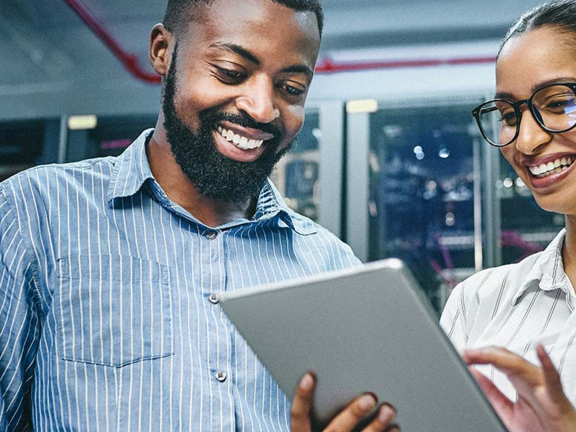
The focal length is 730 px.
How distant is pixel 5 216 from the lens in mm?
1132

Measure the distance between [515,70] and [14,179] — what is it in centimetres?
79

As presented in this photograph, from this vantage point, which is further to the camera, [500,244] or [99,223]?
[500,244]

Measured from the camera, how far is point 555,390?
2.40 ft

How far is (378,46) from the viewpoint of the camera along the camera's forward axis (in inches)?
142

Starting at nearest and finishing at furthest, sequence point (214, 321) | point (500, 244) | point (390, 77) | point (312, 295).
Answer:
point (312, 295) → point (214, 321) → point (500, 244) → point (390, 77)

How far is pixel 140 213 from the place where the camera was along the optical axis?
1.24 meters

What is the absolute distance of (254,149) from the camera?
1.27 metres

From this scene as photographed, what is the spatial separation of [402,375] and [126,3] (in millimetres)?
2878

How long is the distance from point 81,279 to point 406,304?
0.62 metres

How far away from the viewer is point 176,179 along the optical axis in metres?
1.29

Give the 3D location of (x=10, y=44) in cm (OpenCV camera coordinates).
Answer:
(-142, -88, 379)

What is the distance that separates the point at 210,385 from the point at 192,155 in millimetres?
393

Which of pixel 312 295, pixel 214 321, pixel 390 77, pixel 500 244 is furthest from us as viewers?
pixel 390 77

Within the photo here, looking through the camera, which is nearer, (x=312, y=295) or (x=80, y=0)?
(x=312, y=295)

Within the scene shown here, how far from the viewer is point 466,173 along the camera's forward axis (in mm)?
3425

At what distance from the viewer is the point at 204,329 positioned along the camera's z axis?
114 centimetres

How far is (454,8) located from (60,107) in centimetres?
220

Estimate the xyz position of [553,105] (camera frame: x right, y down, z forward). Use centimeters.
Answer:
(37, -15, 100)

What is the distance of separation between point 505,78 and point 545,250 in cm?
29

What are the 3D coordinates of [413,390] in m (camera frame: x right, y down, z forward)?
(0.13, 0.19, 0.78)

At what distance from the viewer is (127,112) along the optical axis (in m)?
3.64
